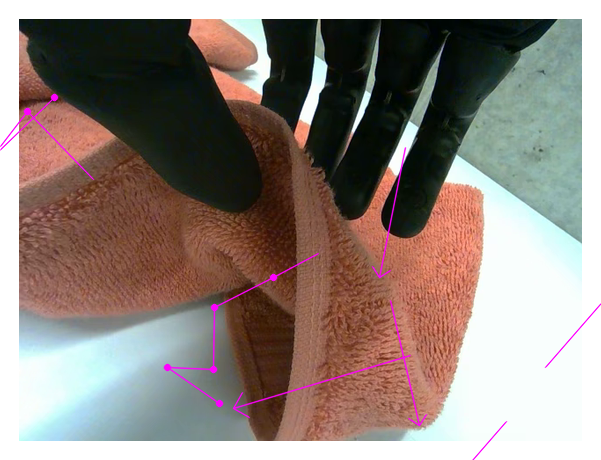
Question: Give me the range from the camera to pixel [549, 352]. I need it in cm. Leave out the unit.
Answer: 30.8

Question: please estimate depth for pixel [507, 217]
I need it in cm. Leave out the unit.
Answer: 49.1

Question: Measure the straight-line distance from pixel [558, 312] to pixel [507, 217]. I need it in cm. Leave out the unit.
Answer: 17.1

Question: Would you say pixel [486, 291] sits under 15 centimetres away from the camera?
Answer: nope

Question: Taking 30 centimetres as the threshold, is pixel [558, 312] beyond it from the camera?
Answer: yep

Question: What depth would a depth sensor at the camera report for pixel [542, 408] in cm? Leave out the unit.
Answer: 26.3

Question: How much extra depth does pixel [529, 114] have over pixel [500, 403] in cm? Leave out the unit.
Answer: 29.0

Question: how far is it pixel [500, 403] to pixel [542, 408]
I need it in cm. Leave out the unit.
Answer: 4.0

